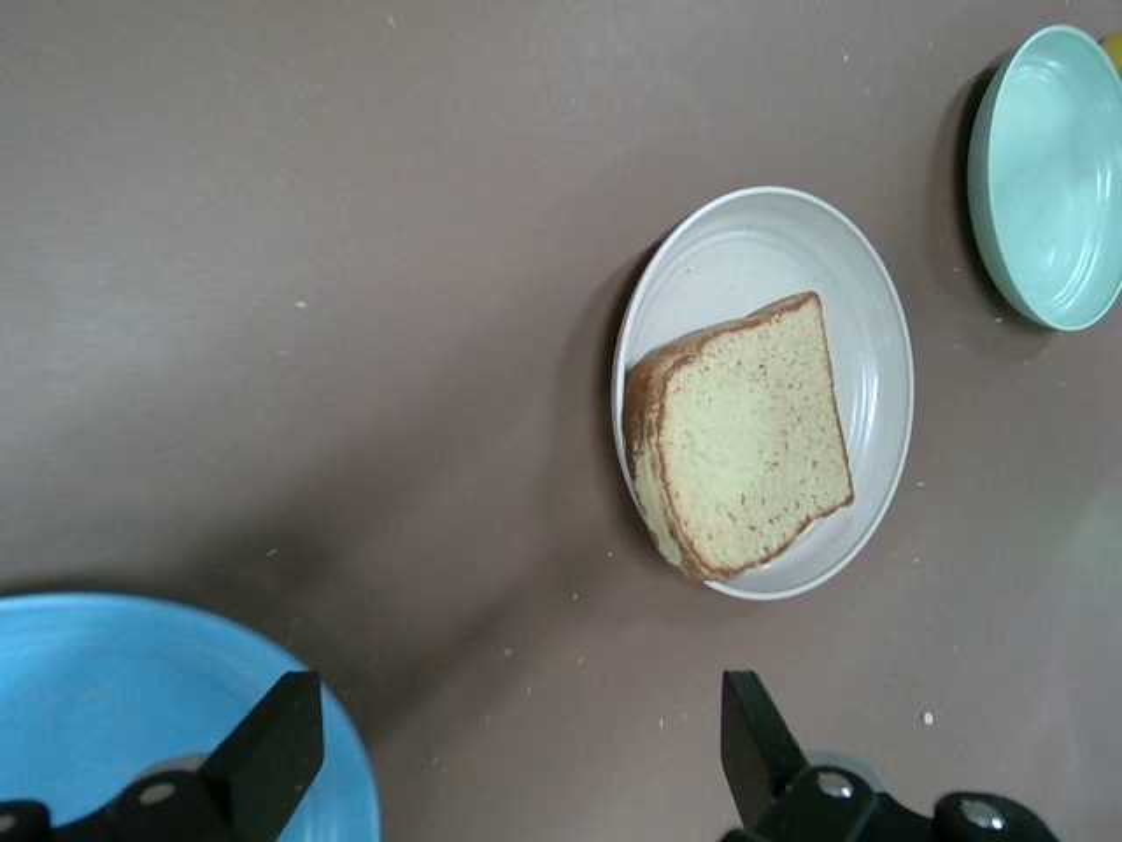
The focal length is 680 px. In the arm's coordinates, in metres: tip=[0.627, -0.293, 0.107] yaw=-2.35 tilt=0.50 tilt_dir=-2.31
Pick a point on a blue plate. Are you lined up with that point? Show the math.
Blue plate: pixel (118, 685)
Where the gripper would land: (398, 572)
Gap right in the picture ≈ -0.092 m
Gap up in the picture ≈ -0.019 m
Picture right, in the arm's axes = (cos(yaw), sin(yaw)) = (cos(-2.35), sin(-2.35)) = (-0.703, -0.711)
Picture up, in the arm's axes = (-sin(yaw), cos(yaw)) = (0.711, -0.703)
Move = gap right × picture right + gap up × picture up = -0.092 × (-0.703, -0.711) + (-0.019) × (0.711, -0.703) = (0.051, 0.079) m
Goal = tip + move = (0.627, -0.293) + (0.051, 0.079) = (0.678, -0.214) m
Length of the move = √(0.051² + 0.079²) = 0.094 m
Lined up (within 0.02 m)? 0.094 ≥ 0.02, so no
